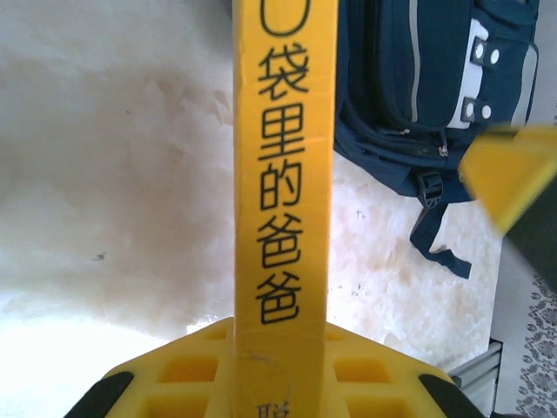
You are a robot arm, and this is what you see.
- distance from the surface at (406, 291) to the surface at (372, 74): 26.2 cm
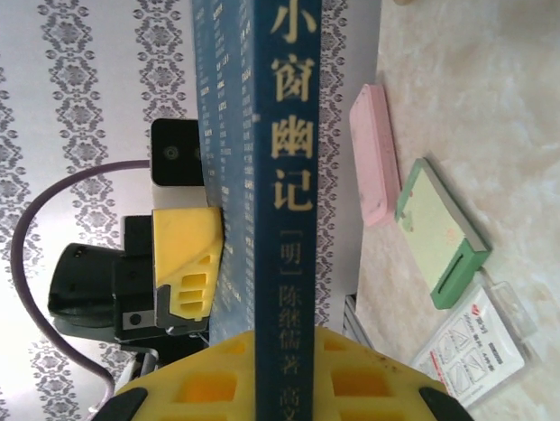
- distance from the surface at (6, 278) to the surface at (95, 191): 24.0 cm
